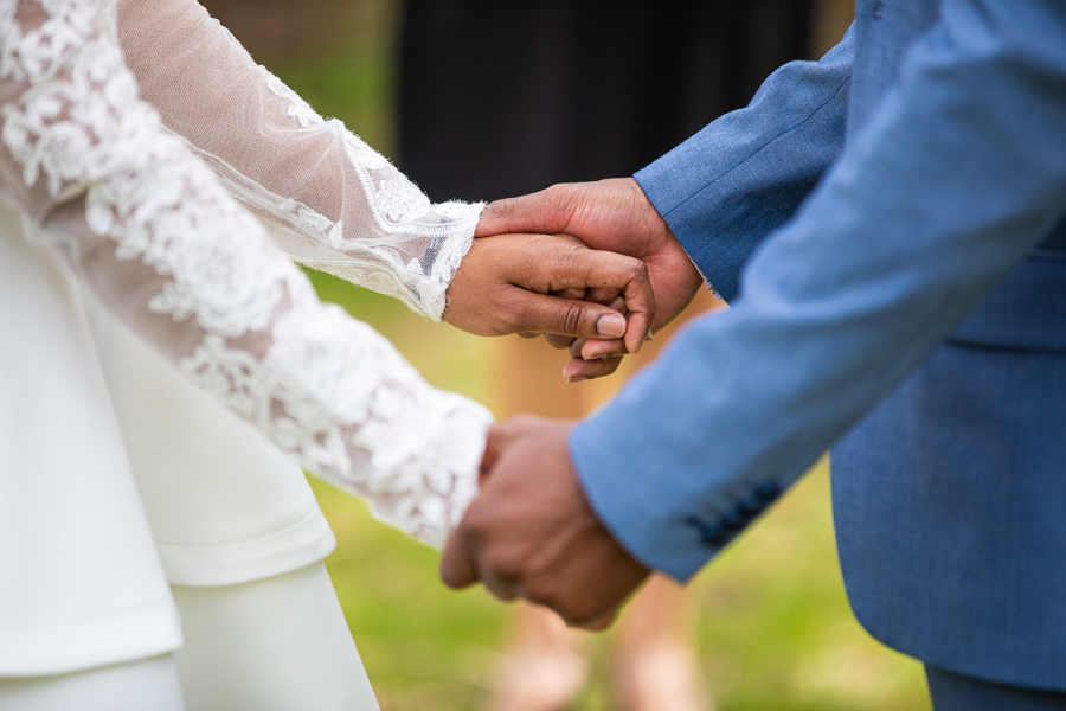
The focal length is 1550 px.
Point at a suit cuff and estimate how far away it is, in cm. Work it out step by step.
Location: (634, 503)
Edge pixels: (575, 428), (691, 576)
Size in the image = sqrt((691 - 575)**2 + (576 - 428)**2) = 188 px
True size ~ 11.5 cm
Distance from the camera = focal length * true size / size in the image = 1550 * 11.5 / 188 = 94.8 cm
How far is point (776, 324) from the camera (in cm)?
90.2
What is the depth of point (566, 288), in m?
1.245
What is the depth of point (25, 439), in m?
1.002
